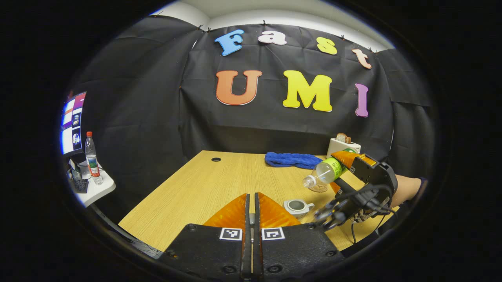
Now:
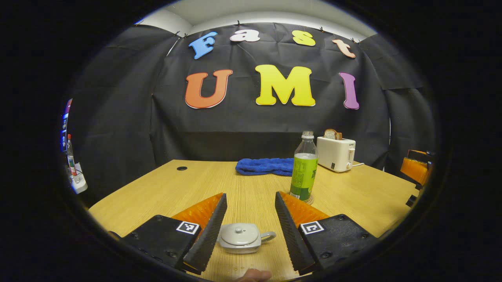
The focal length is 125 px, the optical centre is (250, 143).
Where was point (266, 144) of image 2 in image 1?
[288, 141]
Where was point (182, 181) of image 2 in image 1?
[222, 171]
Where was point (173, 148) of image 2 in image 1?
[201, 140]
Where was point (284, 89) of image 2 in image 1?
[308, 95]
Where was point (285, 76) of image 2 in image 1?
[309, 83]
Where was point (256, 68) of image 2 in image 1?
[284, 73]
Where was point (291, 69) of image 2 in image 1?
[314, 76]
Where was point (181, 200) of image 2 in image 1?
[231, 187]
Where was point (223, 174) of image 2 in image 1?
[255, 165]
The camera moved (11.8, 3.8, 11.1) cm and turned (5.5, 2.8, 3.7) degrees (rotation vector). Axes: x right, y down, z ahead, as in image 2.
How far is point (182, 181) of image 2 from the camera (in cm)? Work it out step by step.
Match in image 1: (222, 171)
Lens distortion: too large to triangulate
Depth: about 40.0 cm
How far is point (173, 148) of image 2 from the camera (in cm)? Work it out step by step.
Match in image 1: (201, 140)
Lens distortion: too large to triangulate
Depth: about 69.3 cm
